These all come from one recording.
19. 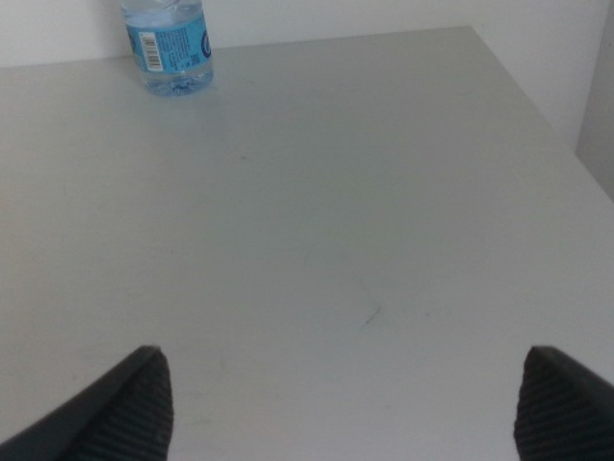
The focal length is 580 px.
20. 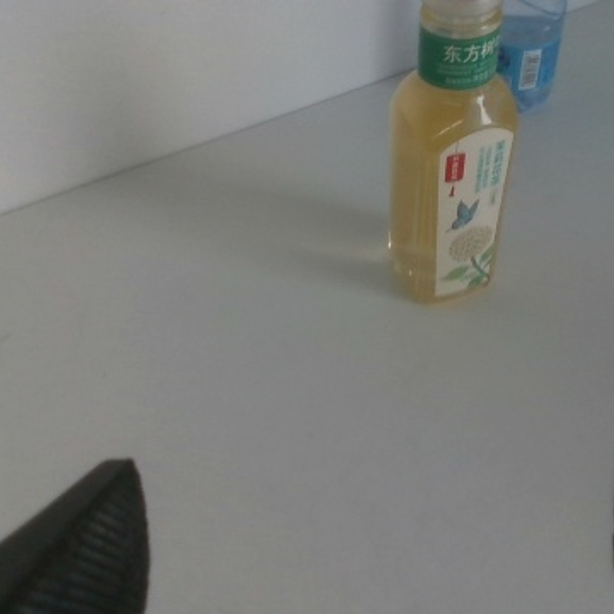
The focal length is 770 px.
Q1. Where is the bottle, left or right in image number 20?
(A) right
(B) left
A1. (A)

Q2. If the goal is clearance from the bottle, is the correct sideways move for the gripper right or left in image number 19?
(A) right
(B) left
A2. (A)

